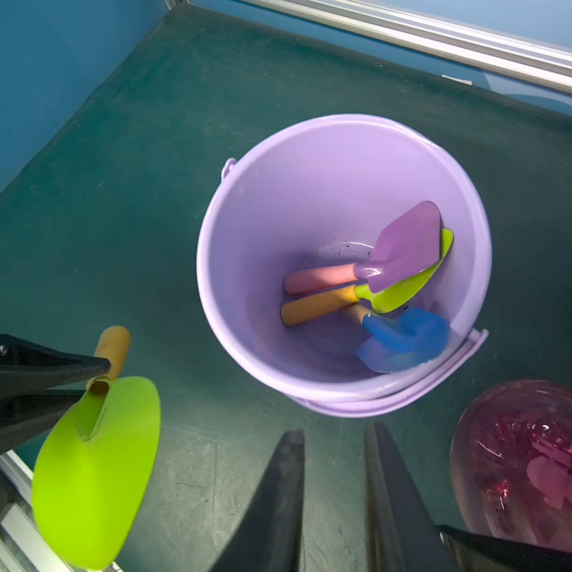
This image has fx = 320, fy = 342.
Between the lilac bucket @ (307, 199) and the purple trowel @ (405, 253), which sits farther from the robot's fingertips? The lilac bucket.
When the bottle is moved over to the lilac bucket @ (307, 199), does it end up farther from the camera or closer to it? Farther.
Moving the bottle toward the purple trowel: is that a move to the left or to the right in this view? Left.
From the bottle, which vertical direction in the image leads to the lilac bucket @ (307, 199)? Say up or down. Up.
